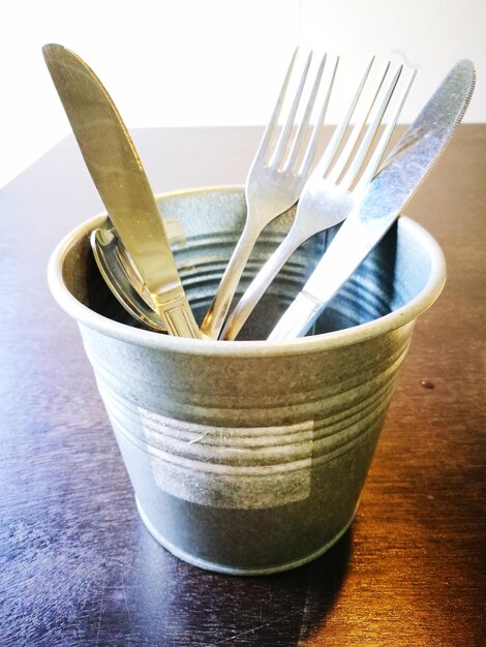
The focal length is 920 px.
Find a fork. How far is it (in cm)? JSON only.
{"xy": [273, 179], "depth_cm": 39.5}
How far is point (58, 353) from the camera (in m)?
0.457
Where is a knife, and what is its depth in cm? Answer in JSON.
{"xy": [121, 184], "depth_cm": 32.4}
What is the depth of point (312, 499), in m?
0.318
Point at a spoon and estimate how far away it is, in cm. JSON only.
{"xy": [123, 276], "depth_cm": 34.5}
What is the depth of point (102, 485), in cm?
37.8
